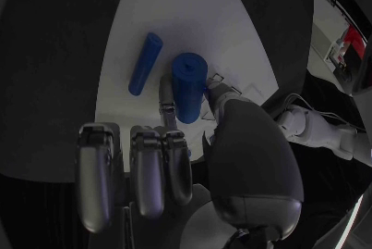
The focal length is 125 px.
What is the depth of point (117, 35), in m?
0.08
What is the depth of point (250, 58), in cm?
17.0
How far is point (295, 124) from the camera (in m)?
0.36
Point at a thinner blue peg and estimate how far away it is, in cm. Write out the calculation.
Position in the image: (144, 62)
Endpoints: (133, 95), (156, 36)
Size in pixels = √((156 − 133)² + (95 − 36)²) = 63 px
Actual size ≈ 5.2 cm
Distance = focal length × actual size / size in pixels = 125 × 5.2 / 63 = 10.3 cm
